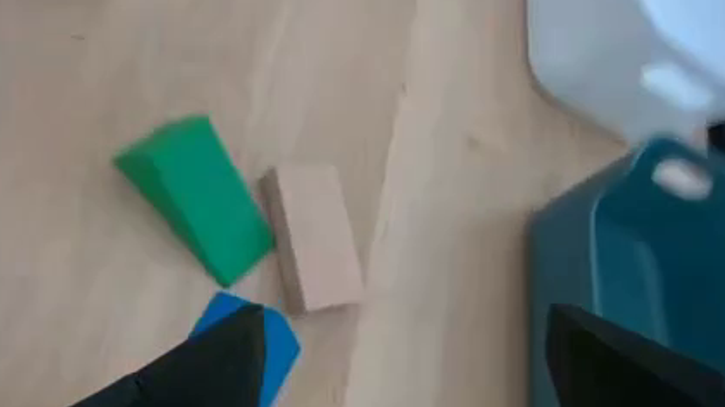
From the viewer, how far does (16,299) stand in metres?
0.174

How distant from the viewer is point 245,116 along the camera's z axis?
0.241 meters

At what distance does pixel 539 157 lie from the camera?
1.117 feet

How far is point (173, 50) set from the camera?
0.762 ft

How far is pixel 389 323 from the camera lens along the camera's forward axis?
246mm

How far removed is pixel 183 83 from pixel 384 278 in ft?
0.392

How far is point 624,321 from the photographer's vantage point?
33.2 cm

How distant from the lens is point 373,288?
0.247 m

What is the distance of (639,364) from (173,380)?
6.3cm

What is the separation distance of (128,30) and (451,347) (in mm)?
196

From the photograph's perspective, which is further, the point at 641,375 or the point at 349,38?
the point at 349,38

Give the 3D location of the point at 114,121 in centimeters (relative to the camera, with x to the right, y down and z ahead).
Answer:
(-9.3, -3.1, 20.9)

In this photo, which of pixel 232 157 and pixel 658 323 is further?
pixel 658 323

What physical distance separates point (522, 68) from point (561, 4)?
0.042 metres

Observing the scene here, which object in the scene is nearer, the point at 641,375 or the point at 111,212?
the point at 641,375

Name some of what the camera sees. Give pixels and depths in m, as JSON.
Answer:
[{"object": "teal bin", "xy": [656, 314], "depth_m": 0.348}]

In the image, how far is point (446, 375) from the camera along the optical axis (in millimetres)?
253

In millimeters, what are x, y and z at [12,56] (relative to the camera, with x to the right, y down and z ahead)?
(-125, -53, 197)
